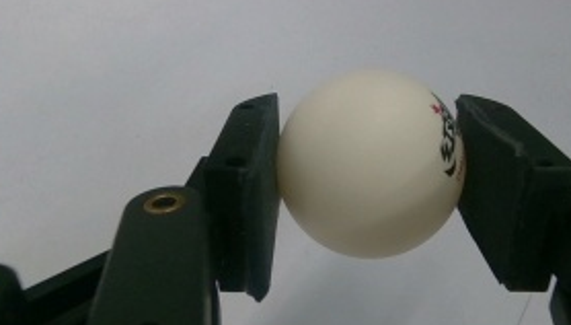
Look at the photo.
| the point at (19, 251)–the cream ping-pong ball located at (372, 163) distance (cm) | 13.4 |
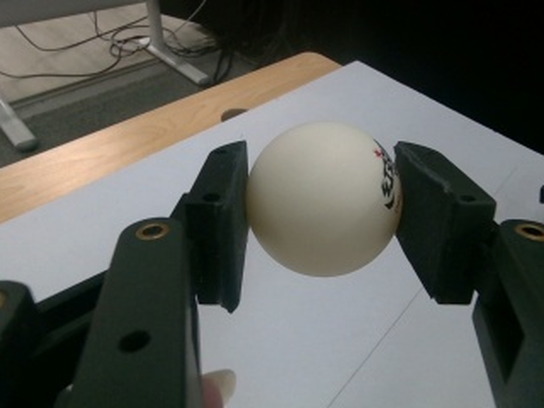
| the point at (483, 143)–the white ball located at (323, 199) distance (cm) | 49.1 |
